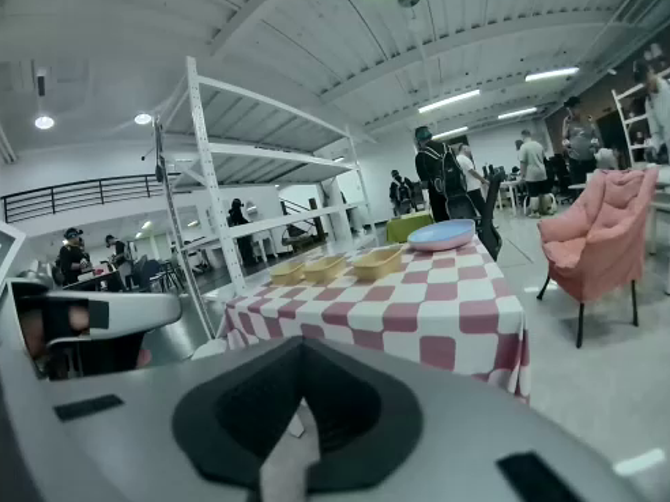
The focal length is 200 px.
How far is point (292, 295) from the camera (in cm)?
61.6
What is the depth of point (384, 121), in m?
4.280
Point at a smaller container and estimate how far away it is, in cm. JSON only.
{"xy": [380, 268], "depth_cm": 55.3}
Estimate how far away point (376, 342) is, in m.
0.378
